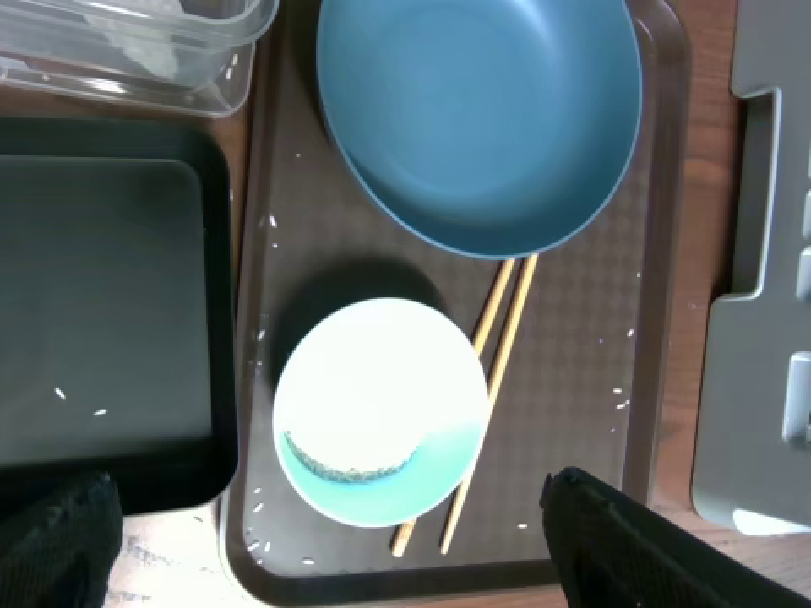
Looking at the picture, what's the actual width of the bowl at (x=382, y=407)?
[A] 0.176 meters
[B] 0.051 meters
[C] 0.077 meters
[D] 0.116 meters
D
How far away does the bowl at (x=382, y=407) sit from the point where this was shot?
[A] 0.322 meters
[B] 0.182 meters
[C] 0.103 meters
A
